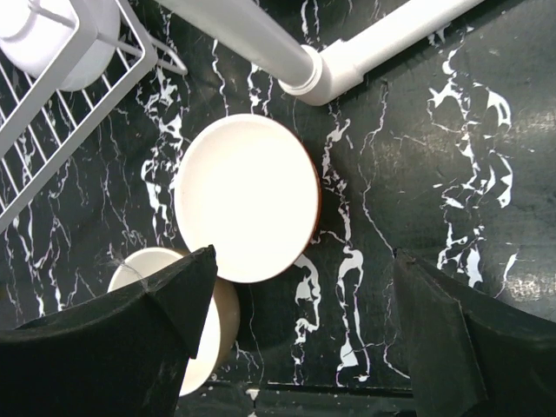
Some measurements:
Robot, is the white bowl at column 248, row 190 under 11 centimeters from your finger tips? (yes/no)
No
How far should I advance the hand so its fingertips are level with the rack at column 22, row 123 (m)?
0.151 meters
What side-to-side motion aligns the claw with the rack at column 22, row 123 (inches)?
Left 8.4 inches
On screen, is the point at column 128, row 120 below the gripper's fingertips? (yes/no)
No
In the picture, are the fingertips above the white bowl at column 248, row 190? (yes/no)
No
